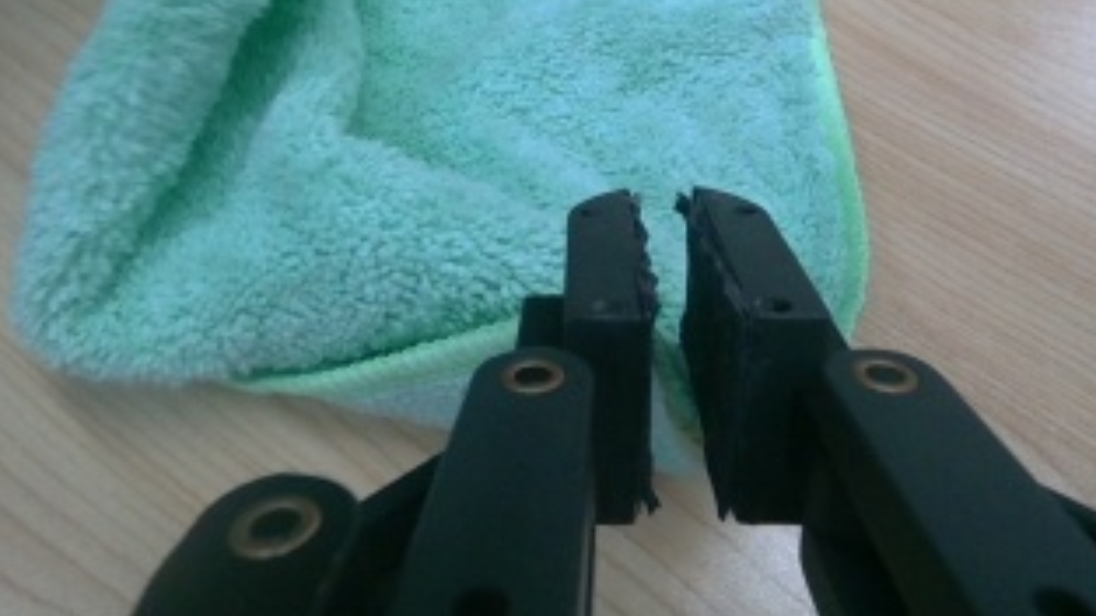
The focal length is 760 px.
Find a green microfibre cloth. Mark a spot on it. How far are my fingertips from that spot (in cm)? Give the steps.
Where the fingertips would meet: pixel (657, 267), depth: about 11.2 cm
Green microfibre cloth: pixel (411, 50), depth: about 19.8 cm
Forward = object depth - fingertip depth = 19.8 - 11.2 = 8.6 cm
Right of the fingertips: about -5.7 cm
Down from the fingertips: about -5.0 cm
Distance = sqrt(forward^2 + right^2 + down^2) = sqrt(8.6^2 + (-5.7)^2 + (-5.0)^2) = 11.5 cm
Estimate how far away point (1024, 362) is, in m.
0.15
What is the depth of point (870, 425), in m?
0.07
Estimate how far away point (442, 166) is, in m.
0.18
